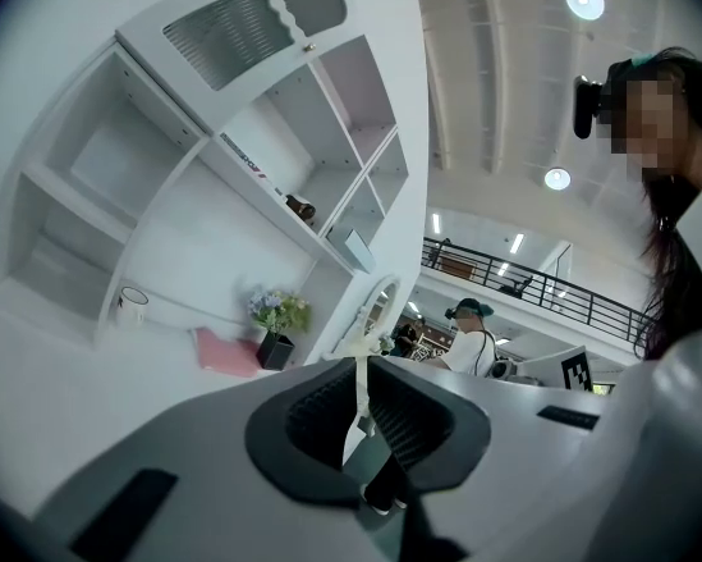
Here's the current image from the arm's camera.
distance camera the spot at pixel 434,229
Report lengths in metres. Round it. Its depth is about 5.96 metres.
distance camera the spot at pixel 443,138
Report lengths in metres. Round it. Its depth is about 4.14 metres.
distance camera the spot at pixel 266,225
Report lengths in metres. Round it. Its depth is about 0.70 metres.
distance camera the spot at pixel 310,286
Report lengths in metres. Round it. Its depth is about 0.93 metres.
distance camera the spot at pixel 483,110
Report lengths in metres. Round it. Its depth is about 2.91 metres.
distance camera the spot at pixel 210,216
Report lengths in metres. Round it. Its depth is about 0.53 metres.
